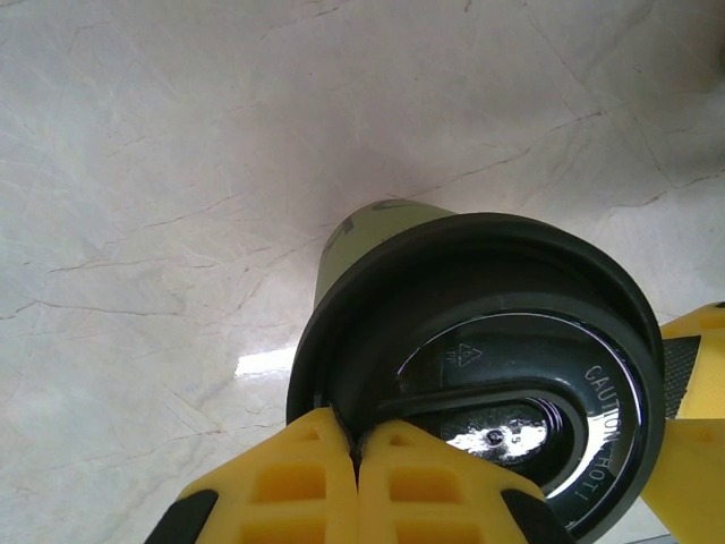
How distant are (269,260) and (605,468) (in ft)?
0.486

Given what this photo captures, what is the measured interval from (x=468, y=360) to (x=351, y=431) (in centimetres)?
2.6

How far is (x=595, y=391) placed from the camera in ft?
0.291

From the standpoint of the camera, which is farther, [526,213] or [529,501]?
[526,213]

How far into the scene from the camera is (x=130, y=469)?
0.226 metres

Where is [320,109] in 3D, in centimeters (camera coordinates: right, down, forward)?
(-1.5, -6.7, 18.2)

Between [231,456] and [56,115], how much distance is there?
17.6cm

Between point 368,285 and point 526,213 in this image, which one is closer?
point 368,285

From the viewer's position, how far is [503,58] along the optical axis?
0.185 metres

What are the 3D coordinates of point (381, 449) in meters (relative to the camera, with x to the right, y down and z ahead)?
(0.004, 0.030, 0.075)

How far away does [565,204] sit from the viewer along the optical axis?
21.0cm

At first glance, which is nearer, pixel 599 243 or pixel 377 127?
pixel 377 127

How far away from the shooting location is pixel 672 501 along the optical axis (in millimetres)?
96

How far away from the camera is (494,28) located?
7.10 inches

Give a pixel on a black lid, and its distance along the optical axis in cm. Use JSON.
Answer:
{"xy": [499, 340], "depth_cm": 8.4}

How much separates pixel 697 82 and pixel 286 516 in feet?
0.805

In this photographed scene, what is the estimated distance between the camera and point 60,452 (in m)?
0.218

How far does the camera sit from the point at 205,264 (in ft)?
0.647
